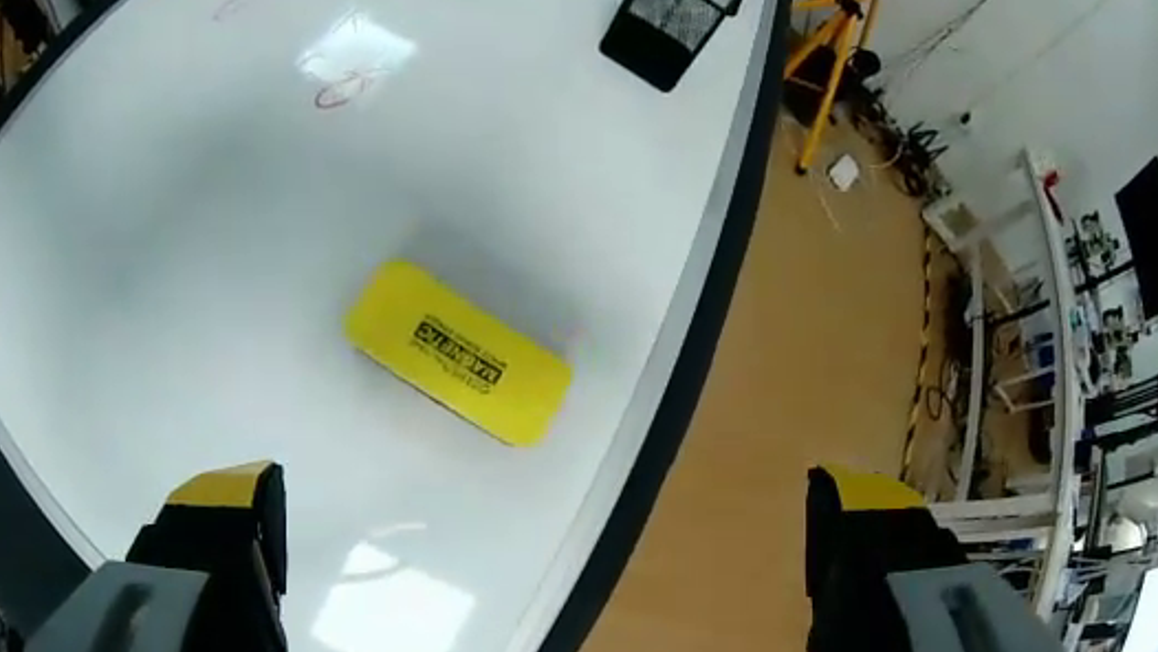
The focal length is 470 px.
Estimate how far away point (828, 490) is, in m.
0.075
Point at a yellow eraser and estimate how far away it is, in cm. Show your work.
Pixel: (483, 371)
Edges: (363, 293), (553, 414)
Apparent size = √((553 − 363)² + (414 − 293)²) = 225 px
Actual size ≈ 10.8 cm
Distance from the camera = focal length × actual size ÷ apparent size = 470 × 10.8 ÷ 225 = 22.6 cm
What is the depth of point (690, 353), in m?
0.279
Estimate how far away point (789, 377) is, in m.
1.250
